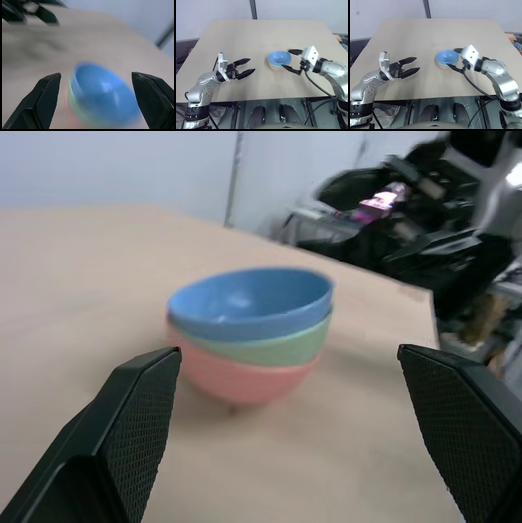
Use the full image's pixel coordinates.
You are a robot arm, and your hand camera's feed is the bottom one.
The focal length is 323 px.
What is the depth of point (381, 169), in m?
0.260
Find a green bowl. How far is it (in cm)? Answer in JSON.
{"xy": [277, 345], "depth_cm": 22.0}
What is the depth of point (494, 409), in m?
0.062
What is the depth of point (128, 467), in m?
0.065
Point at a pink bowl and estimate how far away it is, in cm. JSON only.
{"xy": [237, 375], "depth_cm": 22.5}
